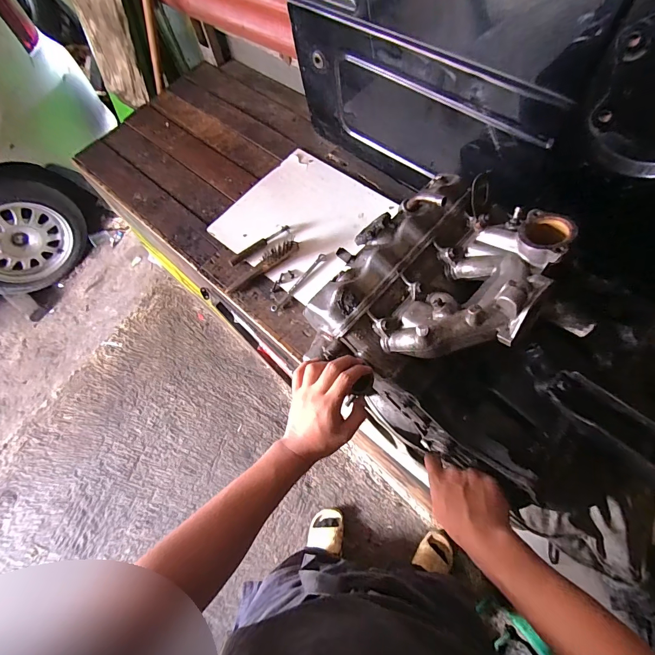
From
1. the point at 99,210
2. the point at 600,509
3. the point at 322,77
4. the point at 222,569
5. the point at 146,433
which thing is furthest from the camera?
the point at 99,210

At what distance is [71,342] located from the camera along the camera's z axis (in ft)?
5.551

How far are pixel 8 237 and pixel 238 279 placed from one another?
1.386 m

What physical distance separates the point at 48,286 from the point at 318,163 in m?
1.582

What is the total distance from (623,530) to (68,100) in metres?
2.161

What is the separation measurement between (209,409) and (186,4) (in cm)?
131.9

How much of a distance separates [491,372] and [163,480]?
1.266 meters

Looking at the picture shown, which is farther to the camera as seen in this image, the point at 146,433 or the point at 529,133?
the point at 146,433

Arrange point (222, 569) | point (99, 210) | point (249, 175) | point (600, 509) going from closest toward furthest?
point (222, 569) < point (600, 509) < point (249, 175) < point (99, 210)

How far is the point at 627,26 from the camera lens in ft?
1.511

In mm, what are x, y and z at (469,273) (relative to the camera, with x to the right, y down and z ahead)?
(193, -73, 495)

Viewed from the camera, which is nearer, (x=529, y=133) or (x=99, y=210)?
(x=529, y=133)

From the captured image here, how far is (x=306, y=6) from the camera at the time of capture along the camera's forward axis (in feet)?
2.420

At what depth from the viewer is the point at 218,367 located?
1.488 metres

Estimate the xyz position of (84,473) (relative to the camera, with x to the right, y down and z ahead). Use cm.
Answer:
(-89.4, 53.7, 134.3)

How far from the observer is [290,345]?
0.805 m

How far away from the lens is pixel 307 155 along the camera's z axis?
3.327 feet

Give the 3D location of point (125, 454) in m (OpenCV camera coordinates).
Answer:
(-0.755, 0.475, 1.365)

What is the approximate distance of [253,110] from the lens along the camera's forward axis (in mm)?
1114

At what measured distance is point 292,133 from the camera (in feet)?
3.460

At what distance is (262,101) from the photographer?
3.680ft

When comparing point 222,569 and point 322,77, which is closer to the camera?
point 222,569

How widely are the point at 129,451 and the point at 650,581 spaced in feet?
4.858
